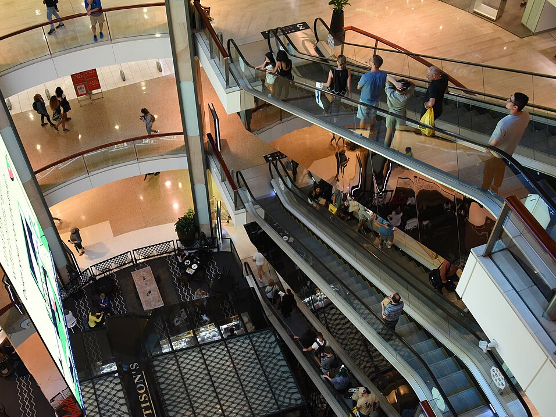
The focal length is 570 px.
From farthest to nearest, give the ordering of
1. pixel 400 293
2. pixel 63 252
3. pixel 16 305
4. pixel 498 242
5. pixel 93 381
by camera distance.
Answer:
pixel 63 252 → pixel 93 381 → pixel 400 293 → pixel 498 242 → pixel 16 305

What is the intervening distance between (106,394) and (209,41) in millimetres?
7328

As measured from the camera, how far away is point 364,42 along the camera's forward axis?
12.3 meters

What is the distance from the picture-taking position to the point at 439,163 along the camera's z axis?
25.0 ft

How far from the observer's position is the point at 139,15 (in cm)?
1156

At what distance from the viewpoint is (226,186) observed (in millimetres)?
12754

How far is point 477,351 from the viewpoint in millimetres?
8153

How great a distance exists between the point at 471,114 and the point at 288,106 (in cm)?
327

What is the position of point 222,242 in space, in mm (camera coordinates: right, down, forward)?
(-1492, 905, 15206)

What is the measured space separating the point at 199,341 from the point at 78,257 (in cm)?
452

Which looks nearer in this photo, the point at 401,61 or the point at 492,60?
the point at 401,61

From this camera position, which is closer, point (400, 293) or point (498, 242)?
point (498, 242)

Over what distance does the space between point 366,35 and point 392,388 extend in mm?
6930

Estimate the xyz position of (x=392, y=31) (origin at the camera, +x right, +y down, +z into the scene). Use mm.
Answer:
(2674, -4126, 13486)

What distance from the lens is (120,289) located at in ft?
45.9

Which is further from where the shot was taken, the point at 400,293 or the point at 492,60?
the point at 492,60

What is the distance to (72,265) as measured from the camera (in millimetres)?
14035

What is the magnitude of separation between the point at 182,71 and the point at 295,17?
314 cm

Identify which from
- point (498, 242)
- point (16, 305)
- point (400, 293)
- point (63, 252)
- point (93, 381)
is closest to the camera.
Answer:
point (16, 305)

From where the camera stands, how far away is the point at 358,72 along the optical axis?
10212mm

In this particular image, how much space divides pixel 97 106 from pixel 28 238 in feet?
28.2

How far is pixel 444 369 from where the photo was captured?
360 inches

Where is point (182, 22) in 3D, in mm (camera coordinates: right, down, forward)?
(-1891, -3660, 11231)
